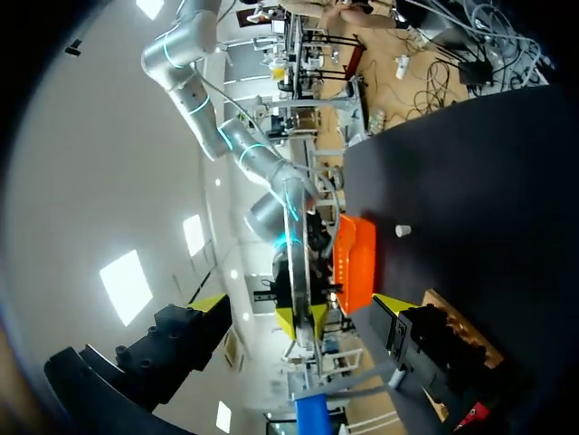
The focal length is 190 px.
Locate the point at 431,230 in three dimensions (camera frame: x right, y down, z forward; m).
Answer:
(0.226, 0.006, 0.272)

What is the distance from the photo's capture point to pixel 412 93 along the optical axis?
988 mm

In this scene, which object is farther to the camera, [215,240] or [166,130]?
[215,240]

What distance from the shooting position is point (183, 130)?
258.9 cm

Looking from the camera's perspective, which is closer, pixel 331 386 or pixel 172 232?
pixel 331 386

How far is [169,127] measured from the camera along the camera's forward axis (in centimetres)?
214.0

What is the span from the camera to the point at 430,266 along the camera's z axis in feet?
0.92

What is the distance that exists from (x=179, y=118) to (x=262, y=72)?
3.42 meters

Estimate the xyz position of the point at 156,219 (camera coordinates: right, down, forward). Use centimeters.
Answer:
(-181.7, -9.4, 196.8)

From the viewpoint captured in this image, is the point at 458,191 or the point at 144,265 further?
the point at 144,265

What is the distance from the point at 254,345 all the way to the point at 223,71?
27.599ft

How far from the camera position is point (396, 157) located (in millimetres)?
351

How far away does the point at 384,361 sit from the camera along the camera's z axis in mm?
429

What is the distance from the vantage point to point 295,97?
227.5 centimetres

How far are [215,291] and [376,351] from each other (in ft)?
12.45

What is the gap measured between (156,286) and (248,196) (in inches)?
148.63

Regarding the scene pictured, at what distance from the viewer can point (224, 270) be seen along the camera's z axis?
4113 millimetres
